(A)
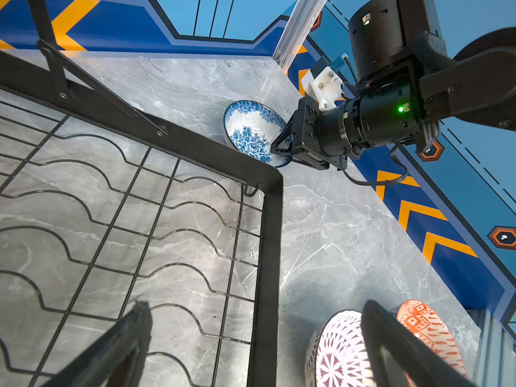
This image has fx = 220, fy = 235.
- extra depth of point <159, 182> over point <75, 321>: 84 millimetres
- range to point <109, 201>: 236 millimetres
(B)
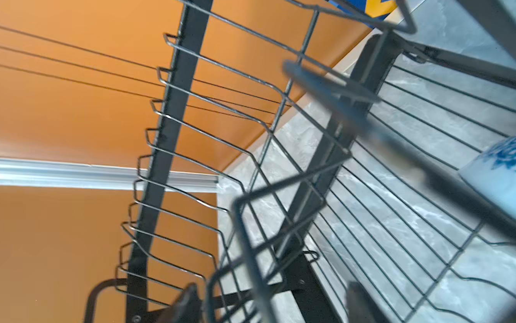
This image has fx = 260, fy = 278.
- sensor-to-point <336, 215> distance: 355 millimetres
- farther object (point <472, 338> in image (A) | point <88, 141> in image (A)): Point <472, 338> in image (A)
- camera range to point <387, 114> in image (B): 299 millimetres
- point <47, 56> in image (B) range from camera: 366 millimetres
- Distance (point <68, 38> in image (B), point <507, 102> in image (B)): 485 millimetres
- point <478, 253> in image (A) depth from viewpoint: 442 millimetres
